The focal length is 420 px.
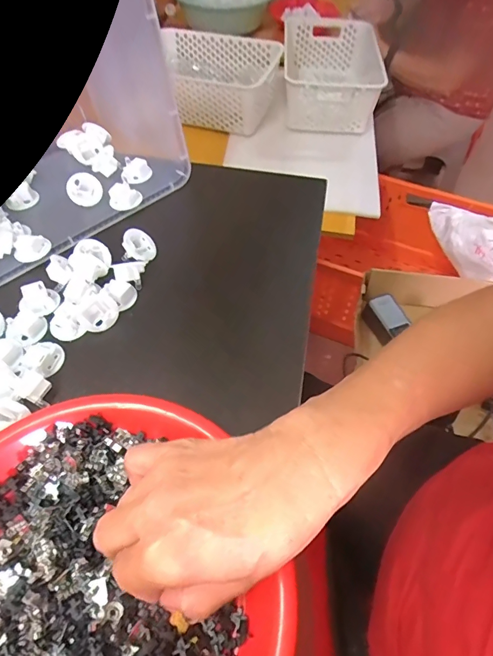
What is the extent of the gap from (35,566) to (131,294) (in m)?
0.215

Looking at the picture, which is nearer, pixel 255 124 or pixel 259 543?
pixel 259 543

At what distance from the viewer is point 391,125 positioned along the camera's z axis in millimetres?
1308

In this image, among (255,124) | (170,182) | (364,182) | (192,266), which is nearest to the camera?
(170,182)

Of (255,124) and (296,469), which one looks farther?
(255,124)

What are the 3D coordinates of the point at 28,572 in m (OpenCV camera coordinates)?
(-0.129, 0.145, 0.246)

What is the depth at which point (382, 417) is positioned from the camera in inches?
8.68

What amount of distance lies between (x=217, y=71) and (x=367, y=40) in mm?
355

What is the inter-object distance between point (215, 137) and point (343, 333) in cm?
62.0

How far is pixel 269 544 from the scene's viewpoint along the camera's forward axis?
0.634 ft

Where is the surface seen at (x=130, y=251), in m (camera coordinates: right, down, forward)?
(-0.106, -0.070, 0.383)

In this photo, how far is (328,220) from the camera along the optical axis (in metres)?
0.782

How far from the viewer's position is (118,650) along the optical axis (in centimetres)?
22.7

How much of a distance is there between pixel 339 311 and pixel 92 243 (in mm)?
856

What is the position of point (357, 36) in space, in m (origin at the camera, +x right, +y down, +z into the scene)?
(0.261, -0.688, 0.981)

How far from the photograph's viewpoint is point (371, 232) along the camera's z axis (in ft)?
4.443

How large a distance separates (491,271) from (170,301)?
0.664 m

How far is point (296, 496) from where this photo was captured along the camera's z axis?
0.644ft

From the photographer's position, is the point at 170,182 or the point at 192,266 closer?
the point at 170,182

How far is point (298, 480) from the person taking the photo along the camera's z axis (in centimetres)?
19.8

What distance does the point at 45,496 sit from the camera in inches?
10.74

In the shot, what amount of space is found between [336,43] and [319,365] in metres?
0.839

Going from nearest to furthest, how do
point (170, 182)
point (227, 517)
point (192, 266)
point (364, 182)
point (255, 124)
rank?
1. point (227, 517)
2. point (170, 182)
3. point (192, 266)
4. point (364, 182)
5. point (255, 124)
